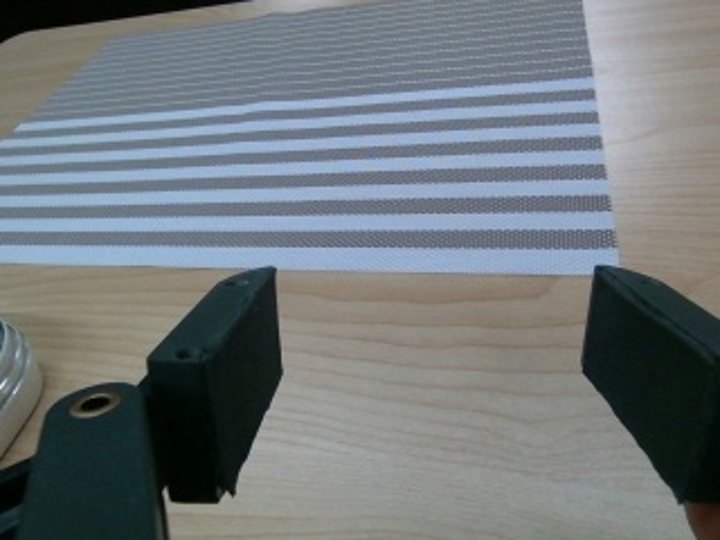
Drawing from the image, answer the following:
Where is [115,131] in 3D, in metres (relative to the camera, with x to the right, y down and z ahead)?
(-0.182, -0.104, 0.378)

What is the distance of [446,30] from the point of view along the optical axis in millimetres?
359

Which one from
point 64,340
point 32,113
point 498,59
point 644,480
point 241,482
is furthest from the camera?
point 32,113

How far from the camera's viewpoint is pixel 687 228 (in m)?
0.198

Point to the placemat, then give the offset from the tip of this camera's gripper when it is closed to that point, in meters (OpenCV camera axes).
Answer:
[311,145], offset (-0.046, -0.083, 0.192)

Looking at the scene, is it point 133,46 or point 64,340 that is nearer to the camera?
point 64,340

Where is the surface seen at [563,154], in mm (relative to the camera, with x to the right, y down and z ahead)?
(105, -60, 244)

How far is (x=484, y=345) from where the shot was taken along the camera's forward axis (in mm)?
188

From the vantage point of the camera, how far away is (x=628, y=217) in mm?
209

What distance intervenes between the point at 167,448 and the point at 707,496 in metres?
0.078

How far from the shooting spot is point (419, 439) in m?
0.172

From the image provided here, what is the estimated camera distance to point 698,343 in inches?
2.60

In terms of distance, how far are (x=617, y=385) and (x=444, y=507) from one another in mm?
91

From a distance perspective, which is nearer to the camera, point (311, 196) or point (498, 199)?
point (498, 199)

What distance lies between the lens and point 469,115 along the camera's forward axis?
0.931 feet

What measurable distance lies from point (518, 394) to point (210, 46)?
0.411m

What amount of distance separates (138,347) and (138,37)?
1.298 feet

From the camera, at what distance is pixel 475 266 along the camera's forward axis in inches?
8.39
